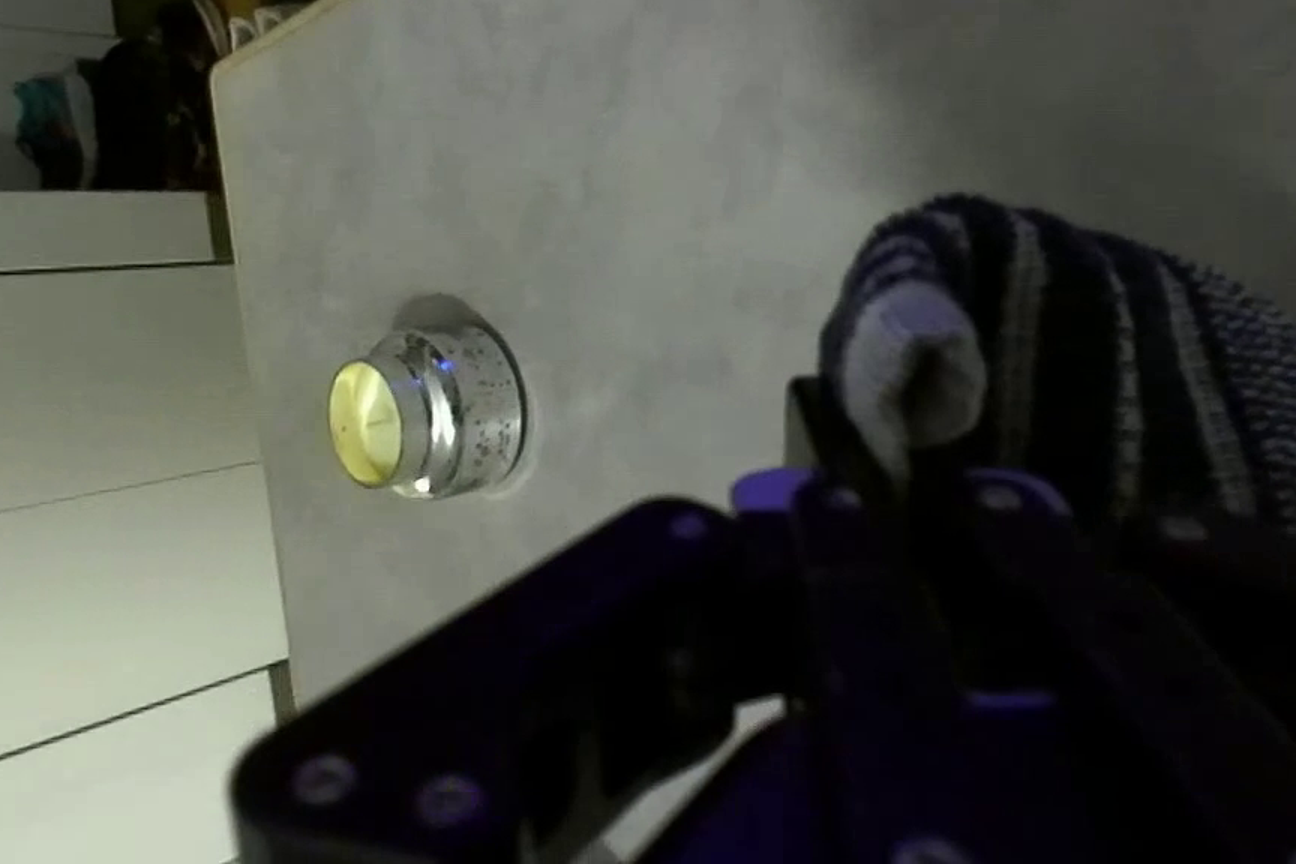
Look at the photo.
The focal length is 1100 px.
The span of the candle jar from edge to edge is 8.7cm.
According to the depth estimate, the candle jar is 48.1cm from the camera.
